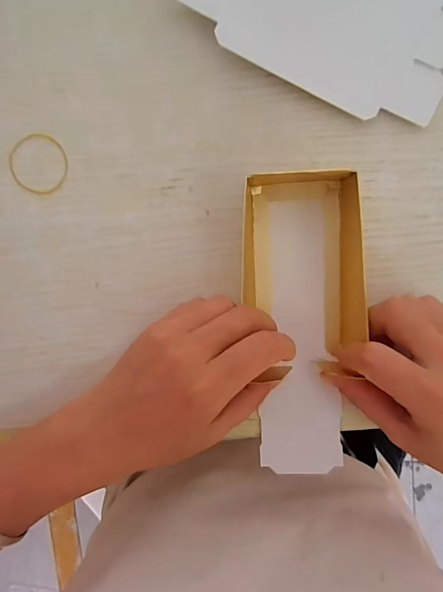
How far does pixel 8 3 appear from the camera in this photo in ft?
0.756

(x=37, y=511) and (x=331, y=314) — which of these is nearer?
(x=37, y=511)

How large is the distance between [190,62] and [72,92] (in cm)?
7.4

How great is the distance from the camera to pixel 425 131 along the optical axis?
225mm

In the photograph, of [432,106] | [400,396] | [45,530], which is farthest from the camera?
[45,530]

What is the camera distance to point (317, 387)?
245 millimetres

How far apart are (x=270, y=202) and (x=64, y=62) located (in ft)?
0.489

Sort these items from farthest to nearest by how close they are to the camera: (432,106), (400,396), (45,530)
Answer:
(45,530) > (432,106) > (400,396)

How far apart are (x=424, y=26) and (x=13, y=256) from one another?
0.898ft

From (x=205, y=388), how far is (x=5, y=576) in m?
1.241

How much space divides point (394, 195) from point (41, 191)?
8.39 inches

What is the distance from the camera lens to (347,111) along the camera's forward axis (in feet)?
0.733

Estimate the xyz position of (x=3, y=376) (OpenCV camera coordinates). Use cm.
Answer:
(-14.1, 5.2, 25.1)

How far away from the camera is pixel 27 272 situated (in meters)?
0.245

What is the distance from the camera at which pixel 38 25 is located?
9.12 inches

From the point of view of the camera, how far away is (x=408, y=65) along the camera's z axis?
0.721 ft

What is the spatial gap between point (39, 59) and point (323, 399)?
0.270 metres

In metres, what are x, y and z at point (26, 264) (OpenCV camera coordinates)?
(-0.122, -0.019, 0.244)

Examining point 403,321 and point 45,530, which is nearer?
point 403,321

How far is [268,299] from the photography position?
243 mm

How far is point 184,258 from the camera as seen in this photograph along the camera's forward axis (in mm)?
242

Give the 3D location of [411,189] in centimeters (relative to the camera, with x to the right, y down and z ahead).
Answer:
(11.4, -6.4, 23.3)

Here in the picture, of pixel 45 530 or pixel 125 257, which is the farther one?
pixel 45 530
